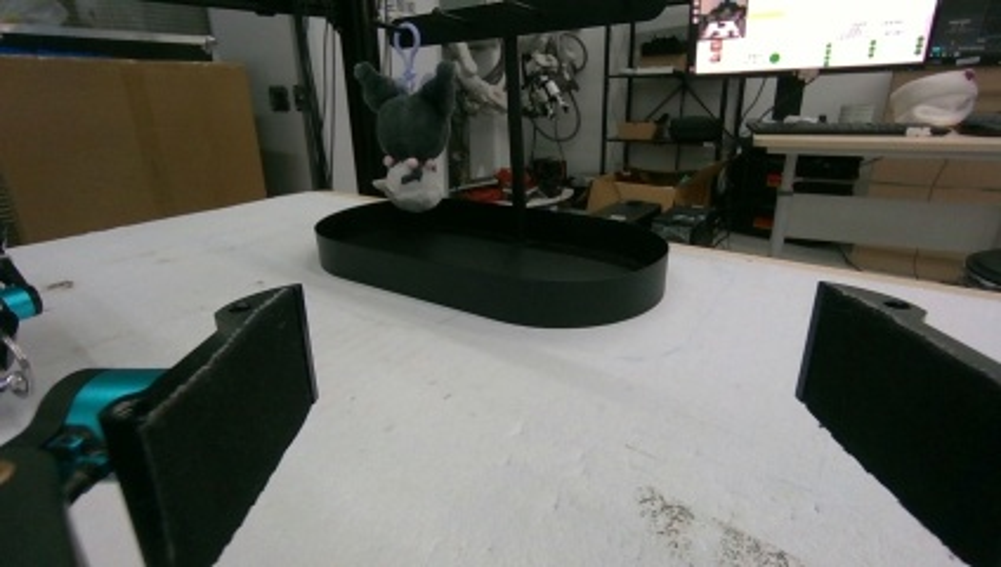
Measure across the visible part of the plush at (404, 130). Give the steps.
True span ~ 10.8 cm
Endpoints: (404, 86), (404, 209)
Span in the image = 209 - 86 = 123 px
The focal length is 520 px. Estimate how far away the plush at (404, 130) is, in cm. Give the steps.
Depth = focal length * true span / span in the image = 520 * 10.8 / 123 = 45.7 cm
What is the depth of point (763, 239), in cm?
271.6
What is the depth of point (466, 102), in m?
2.984
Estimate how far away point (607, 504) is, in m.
0.177
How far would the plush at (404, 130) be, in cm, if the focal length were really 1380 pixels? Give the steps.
Depth = focal length * true span / span in the image = 1380 * 10.8 / 123 = 121.2 cm
